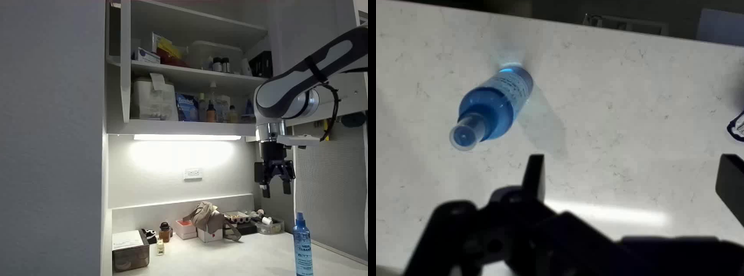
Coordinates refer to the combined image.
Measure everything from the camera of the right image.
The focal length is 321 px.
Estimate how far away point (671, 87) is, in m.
0.42
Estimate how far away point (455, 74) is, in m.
0.40
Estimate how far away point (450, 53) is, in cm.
39.5
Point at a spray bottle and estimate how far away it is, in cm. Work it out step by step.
Location: (497, 99)
Edges: (475, 88), (507, 131)
Size in pixels = √((507 − 475)² + (131 − 88)²) = 54 px
True size ≈ 4.5 cm
Distance from the camera = focal length × true size ÷ size in pixels = 321 × 4.5 ÷ 54 = 26.8 cm
